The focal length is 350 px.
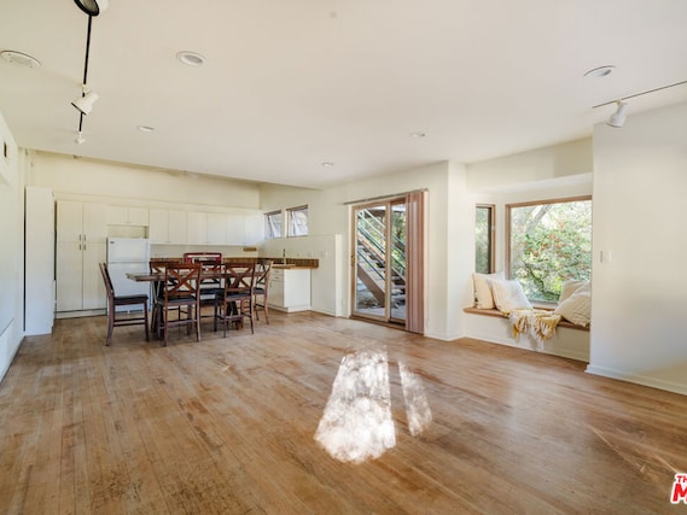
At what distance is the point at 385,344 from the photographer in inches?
171

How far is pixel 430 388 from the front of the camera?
292cm

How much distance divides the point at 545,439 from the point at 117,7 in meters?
3.35

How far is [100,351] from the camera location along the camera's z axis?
394 cm

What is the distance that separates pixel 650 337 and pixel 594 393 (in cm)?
75

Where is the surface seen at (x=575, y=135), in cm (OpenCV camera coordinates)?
(240, -126, 361)

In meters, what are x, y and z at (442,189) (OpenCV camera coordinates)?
(1.32, -0.90, 4.65)

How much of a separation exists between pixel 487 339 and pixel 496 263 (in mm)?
1386

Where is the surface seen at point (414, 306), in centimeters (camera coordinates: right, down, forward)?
(100, 70, 492)

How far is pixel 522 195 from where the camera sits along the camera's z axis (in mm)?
5168

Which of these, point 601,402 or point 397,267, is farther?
point 397,267

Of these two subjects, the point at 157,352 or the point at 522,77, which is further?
the point at 157,352

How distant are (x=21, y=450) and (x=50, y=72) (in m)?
2.41

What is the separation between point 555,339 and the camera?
13.0ft

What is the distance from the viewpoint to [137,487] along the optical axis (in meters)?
1.68

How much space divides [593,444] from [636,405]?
2.95ft

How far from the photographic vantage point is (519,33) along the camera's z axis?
193cm

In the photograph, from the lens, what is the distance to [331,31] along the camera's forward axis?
1927 mm

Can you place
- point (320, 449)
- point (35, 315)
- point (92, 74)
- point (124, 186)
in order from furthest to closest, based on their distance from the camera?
point (124, 186)
point (35, 315)
point (92, 74)
point (320, 449)

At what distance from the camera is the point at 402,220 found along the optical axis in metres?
5.37

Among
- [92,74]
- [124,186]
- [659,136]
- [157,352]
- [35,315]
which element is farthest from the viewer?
[124,186]

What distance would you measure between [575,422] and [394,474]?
1427 millimetres
